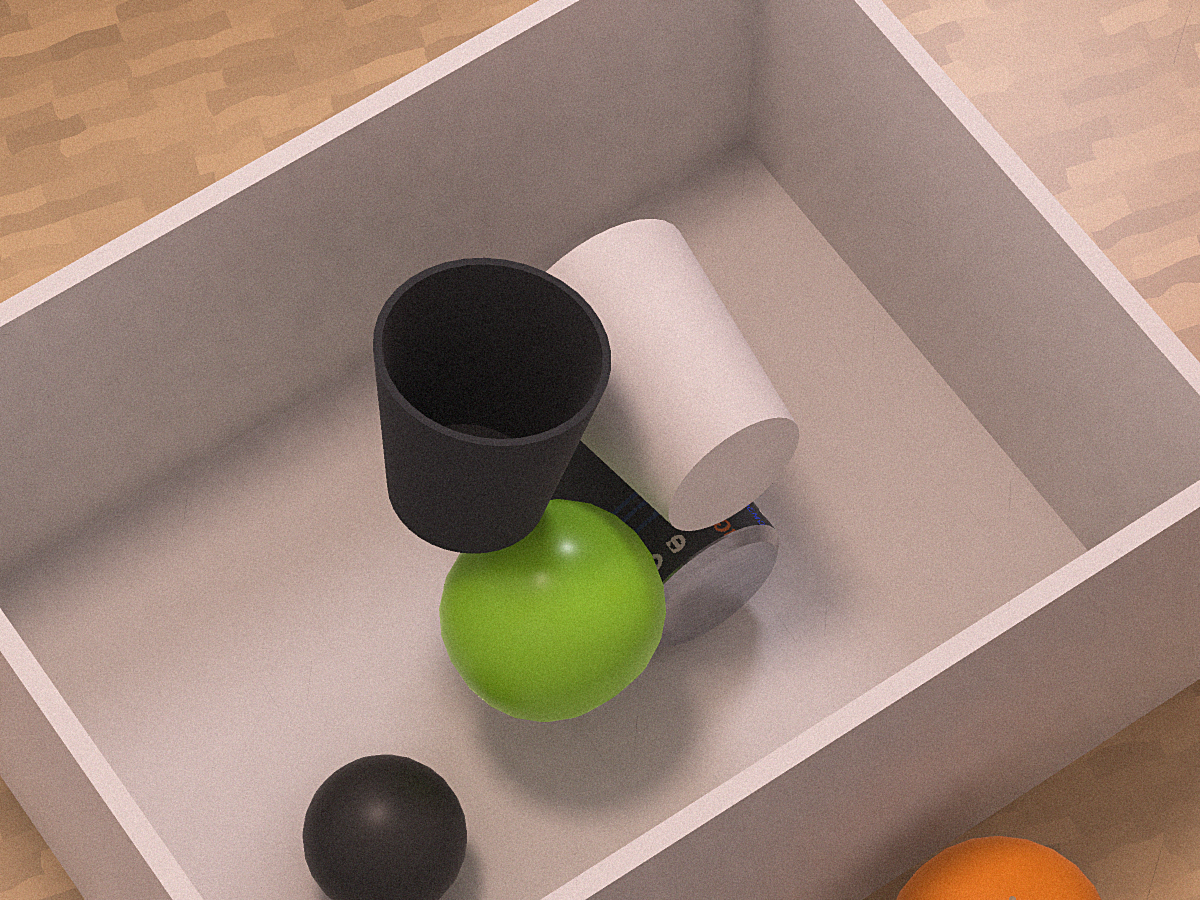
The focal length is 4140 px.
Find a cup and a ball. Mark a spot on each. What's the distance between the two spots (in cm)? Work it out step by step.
Cup: at (483, 383), depth ≈ 147.6 cm
Ball: at (384, 831), depth ≈ 146.8 cm
Gap across the image ≈ 16.3 cm
Depth gap = 147.6 - 146.8 = 0.8 cm
Straight-line distance = √(gap across the image² + depth gap²) = √(16.3² + 0.8²) = 16.3 cm
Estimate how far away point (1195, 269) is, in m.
1.655
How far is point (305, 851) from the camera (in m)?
1.489
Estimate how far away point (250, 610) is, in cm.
157.4
